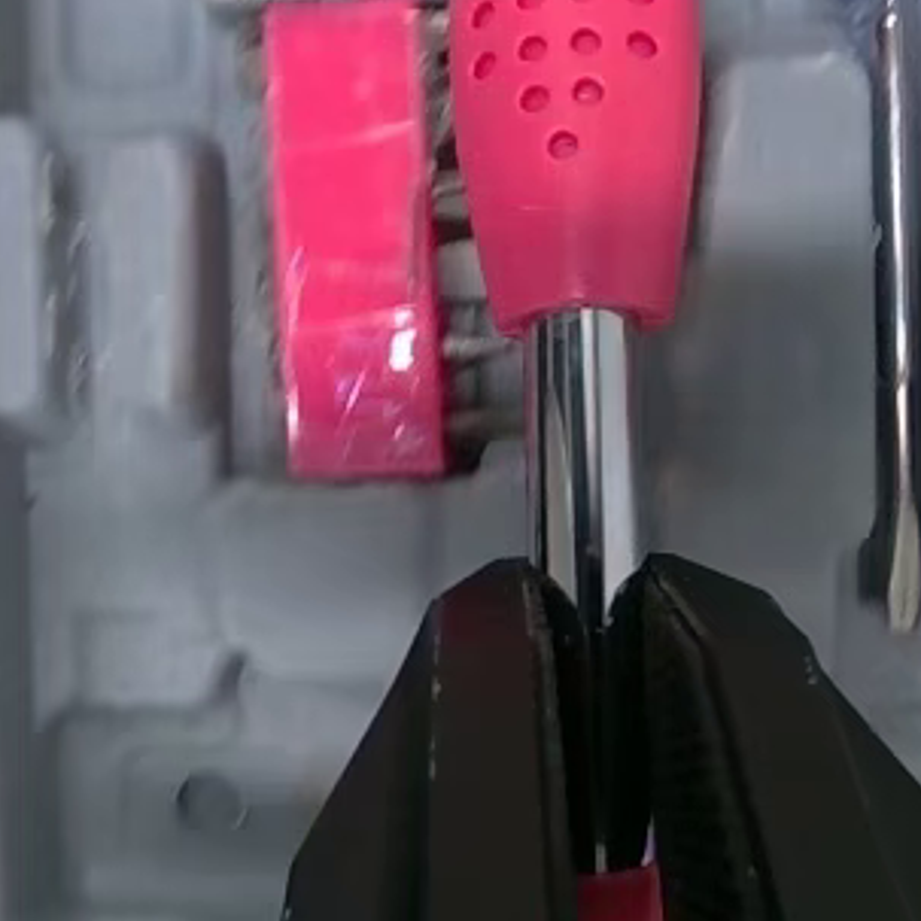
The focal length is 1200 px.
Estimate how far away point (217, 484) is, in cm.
13.1
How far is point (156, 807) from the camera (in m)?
0.137
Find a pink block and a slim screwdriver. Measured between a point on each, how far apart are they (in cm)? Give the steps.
Pink block: at (354, 232), depth ~ 11.9 cm
Slim screwdriver: at (898, 217), depth ~ 12.0 cm
Gap in the image plane ~ 5.5 cm
Depth gap = 12.0 - 11.9 = 0.1 cm
Distance = sqrt(gap in the image plane**2 + depth gap**2) = sqrt(5.5**2 + 0.1**2) = 5.5 cm
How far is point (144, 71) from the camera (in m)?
0.134
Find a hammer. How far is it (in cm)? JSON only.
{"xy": [572, 31], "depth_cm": 9.9}
